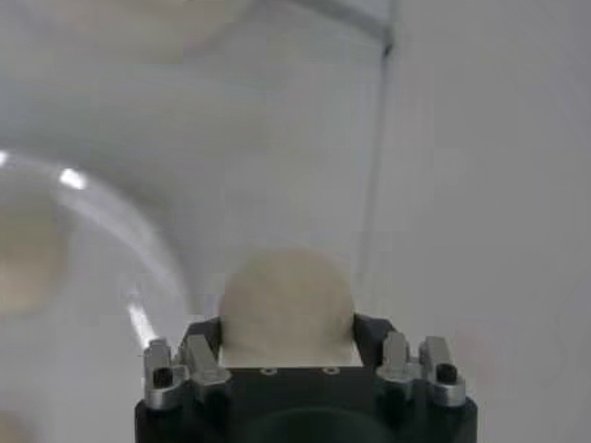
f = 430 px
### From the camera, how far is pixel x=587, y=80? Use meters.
0.782 m

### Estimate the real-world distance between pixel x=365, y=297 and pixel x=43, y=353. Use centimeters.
33.3 cm

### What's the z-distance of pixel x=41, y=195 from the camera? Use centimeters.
33.2 cm

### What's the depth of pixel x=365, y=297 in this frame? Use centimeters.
50.5 cm

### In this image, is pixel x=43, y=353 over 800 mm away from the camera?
nope

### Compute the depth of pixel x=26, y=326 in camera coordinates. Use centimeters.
33.3 cm

